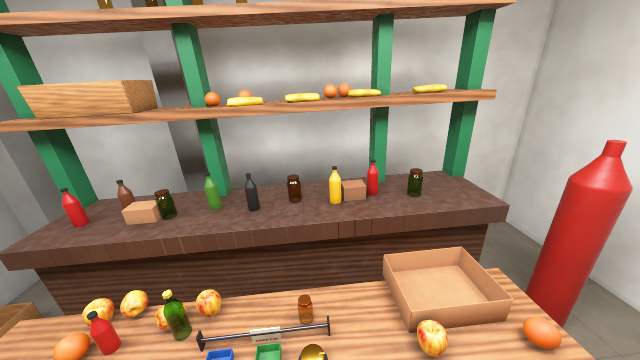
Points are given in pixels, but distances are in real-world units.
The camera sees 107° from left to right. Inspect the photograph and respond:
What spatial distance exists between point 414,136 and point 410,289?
2.069 m

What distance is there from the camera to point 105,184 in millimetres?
2789

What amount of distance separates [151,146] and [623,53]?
177.77 inches

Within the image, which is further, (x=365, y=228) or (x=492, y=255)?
(x=492, y=255)

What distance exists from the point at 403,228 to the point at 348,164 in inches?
62.84

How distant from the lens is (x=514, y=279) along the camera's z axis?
240.0 cm

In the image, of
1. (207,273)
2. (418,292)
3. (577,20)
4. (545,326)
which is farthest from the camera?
(577,20)

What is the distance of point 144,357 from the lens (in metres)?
1.031

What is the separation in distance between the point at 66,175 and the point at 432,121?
132.23 inches

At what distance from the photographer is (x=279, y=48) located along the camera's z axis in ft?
7.895

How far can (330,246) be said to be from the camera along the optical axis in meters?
1.520

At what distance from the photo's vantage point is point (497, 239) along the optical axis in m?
2.974

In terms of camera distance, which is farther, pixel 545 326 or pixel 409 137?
pixel 409 137

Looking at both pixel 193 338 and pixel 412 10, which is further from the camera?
pixel 412 10

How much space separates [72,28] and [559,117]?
409.0 centimetres

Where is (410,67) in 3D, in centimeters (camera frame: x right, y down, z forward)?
(98.0, -121.8, 258.2)

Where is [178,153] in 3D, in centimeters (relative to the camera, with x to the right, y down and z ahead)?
(-132.4, -24.8, 222.9)

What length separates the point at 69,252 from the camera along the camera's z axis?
1309mm

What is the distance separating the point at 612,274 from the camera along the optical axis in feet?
7.155

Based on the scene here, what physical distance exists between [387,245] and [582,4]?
2973 millimetres

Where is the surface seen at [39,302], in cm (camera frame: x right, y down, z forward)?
(-290.0, 126.7, 246.5)

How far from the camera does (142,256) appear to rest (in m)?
1.359

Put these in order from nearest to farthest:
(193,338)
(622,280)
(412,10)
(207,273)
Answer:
(193,338), (412,10), (207,273), (622,280)
